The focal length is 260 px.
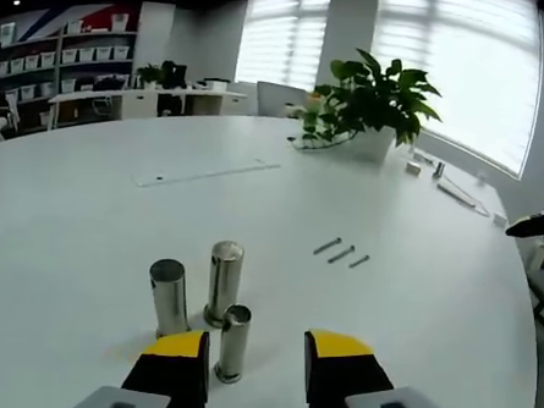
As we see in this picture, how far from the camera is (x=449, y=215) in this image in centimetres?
50.9

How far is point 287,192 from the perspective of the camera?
0.418m

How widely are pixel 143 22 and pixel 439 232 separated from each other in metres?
5.298

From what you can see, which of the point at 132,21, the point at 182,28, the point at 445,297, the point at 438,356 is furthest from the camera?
the point at 182,28

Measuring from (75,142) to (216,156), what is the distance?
0.382 m

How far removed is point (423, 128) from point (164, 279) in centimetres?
247.6

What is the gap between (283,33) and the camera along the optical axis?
3010 mm

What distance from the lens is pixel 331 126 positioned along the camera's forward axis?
72.5cm

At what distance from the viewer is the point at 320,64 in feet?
8.586

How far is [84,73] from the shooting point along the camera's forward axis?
3.146 m

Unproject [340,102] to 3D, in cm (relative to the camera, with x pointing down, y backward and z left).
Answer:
(-31.8, -74.6, -21.6)

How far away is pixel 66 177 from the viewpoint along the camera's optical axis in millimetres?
329

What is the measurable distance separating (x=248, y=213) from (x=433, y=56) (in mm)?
2489

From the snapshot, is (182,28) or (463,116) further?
(182,28)

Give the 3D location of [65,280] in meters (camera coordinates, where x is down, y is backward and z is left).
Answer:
(0.064, -0.164, 0.178)

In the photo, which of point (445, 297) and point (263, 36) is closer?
point (445, 297)

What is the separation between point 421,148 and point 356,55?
115.3 centimetres

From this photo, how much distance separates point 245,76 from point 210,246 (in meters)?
3.994

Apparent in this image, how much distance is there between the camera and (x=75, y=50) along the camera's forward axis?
2.812 metres

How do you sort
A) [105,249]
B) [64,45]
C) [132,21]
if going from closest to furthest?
[105,249]
[64,45]
[132,21]

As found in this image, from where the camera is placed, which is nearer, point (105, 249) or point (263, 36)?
point (105, 249)

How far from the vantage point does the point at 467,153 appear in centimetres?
172.6

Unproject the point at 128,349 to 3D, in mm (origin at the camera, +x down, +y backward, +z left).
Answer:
(96, -133, 94)
